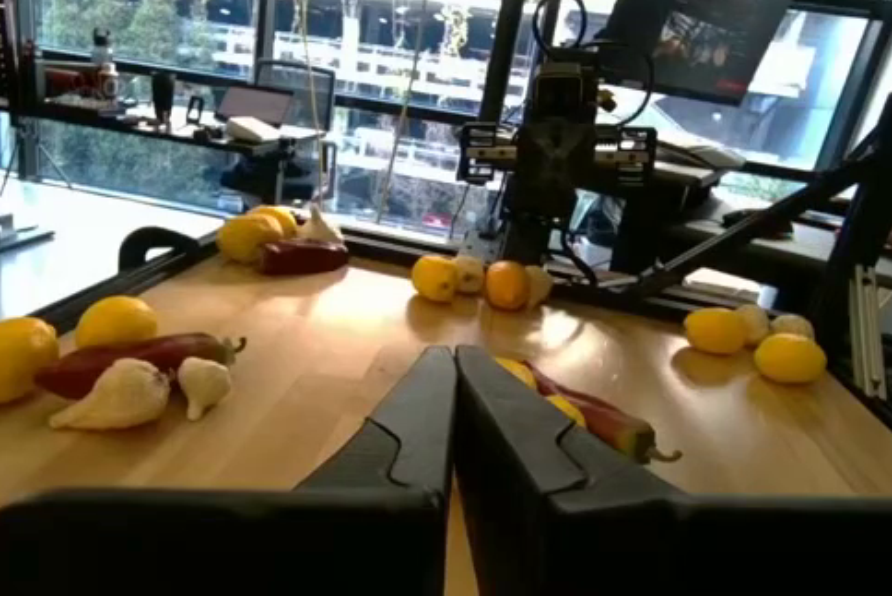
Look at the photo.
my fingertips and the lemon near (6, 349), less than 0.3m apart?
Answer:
no
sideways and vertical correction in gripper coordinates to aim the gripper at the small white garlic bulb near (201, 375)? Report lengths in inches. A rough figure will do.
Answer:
6in to the left and 6in down
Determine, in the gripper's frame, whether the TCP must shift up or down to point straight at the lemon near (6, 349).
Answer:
down
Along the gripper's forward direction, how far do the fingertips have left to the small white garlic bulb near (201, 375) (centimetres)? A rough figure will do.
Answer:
26cm
